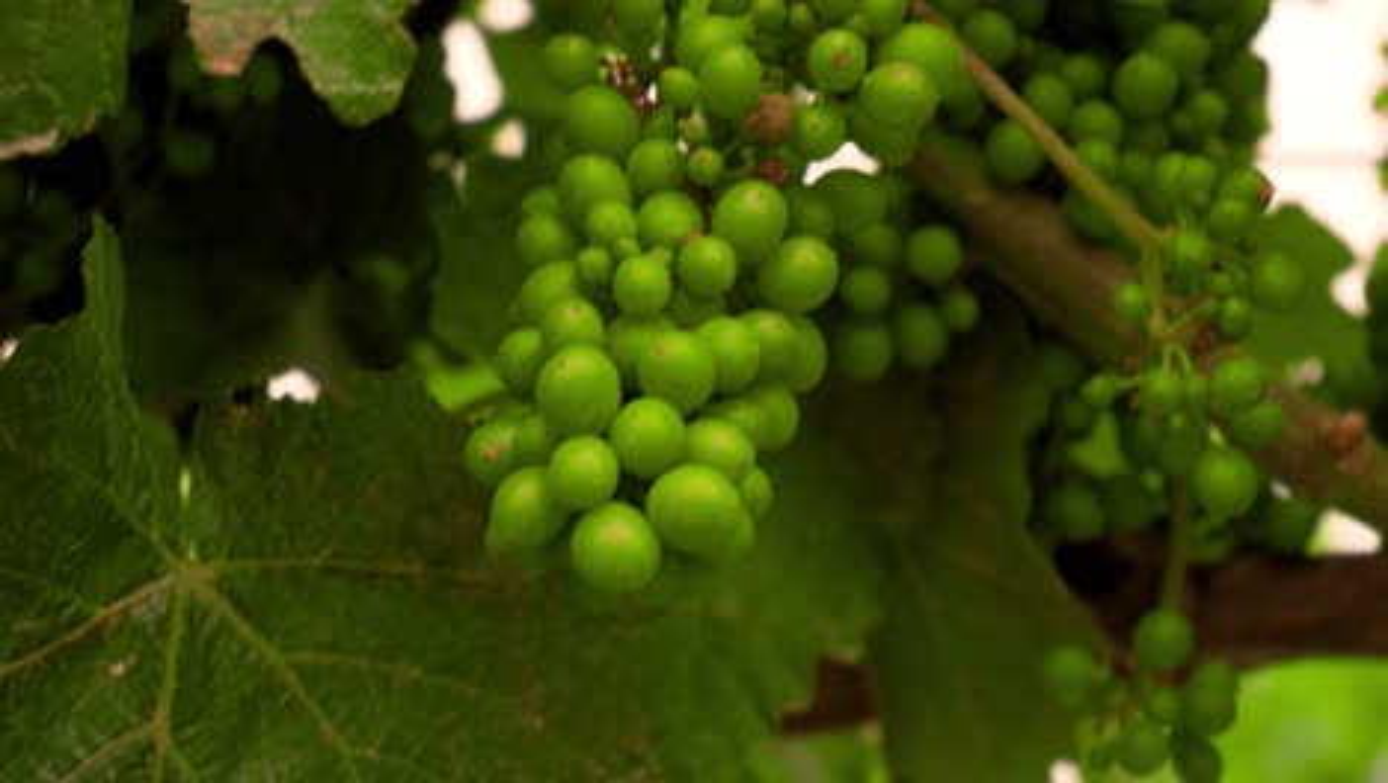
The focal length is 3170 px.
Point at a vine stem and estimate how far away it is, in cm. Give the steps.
Position in the image: (1175, 547)
Endpoints: (1172, 606), (1181, 478)
Size in pixels = √((1181 - 1172)² + (606 - 478)²) = 128 px
Physical size ≈ 2.0 cm
Distance from the camera = focal length · physical size / size in pixels = 3170 · 2.0 / 128 = 49.5 cm
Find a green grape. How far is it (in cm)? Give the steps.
Position in the image: (698, 514)
Endpoints: (656, 481), (748, 547)
Size in pixels = √((748 - 656)² + (547 - 481)²) = 113 px
Physical size ≈ 1.4 cm
Distance from the camera = focal length · physical size / size in pixels = 3170 · 1.4 / 113 = 39.3 cm
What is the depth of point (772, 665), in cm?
49.3
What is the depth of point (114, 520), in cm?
44.3
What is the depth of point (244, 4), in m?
0.421
